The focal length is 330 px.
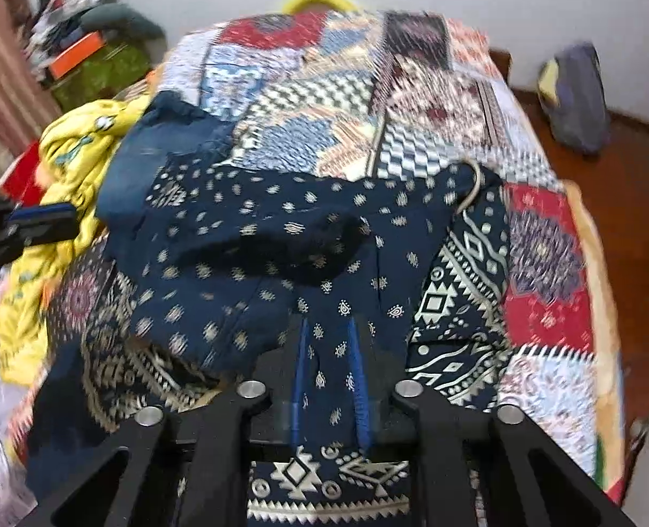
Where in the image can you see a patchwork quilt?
(334, 104)

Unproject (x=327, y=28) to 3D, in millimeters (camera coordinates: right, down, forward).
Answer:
(9, -525, 605)

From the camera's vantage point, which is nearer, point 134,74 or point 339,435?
point 339,435

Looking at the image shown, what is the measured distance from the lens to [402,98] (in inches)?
19.48

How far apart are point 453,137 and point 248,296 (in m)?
0.390

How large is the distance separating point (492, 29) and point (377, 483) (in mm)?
1559

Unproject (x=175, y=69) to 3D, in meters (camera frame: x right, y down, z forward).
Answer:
(-0.319, -0.408, 0.563)

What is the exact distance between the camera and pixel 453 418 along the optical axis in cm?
6.5

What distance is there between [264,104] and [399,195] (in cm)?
34.6

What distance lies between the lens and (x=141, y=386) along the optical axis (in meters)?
0.236

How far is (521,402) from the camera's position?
8.22 inches

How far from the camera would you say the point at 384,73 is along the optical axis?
495 millimetres

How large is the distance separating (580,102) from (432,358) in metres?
1.372

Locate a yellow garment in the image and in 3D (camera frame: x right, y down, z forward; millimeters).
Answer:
(71,158), at (-487, -194, 473)

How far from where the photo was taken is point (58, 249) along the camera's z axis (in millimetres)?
448

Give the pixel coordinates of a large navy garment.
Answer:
(253,233)

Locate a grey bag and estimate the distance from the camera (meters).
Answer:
(575, 99), 0.922 meters

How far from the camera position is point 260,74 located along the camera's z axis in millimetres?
581

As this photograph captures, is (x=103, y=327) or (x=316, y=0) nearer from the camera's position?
(x=103, y=327)

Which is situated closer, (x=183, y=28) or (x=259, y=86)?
(x=259, y=86)

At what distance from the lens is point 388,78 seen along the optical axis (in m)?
0.496
